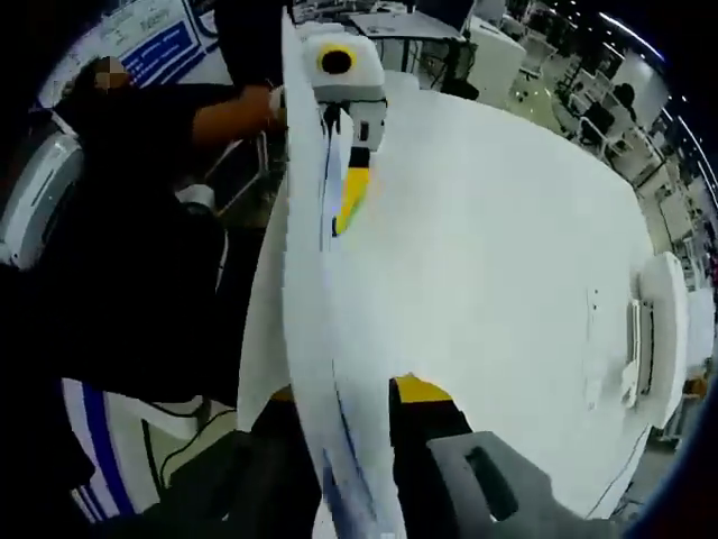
point (461, 182) distance to camera (inches) = 13.5
depth reading for point (459, 229) (inches) = 12.5
direct distance point (447, 249)–point (459, 229) (inches) = 1.6
range delta point (493, 136) minus point (419, 200) (inches) = 2.0
